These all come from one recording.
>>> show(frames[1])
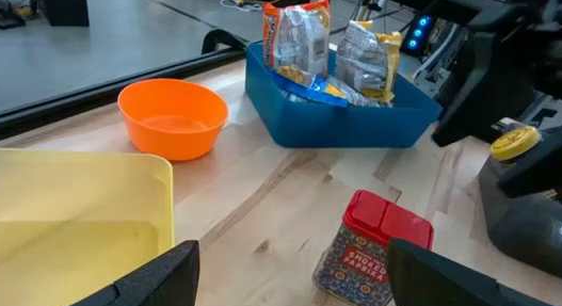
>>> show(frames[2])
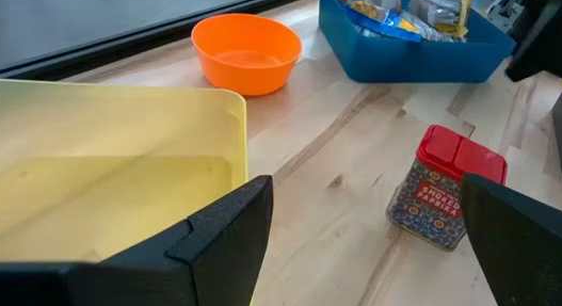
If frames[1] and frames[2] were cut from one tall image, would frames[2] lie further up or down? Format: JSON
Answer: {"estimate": "down"}
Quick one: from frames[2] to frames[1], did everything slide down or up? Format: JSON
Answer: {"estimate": "down"}
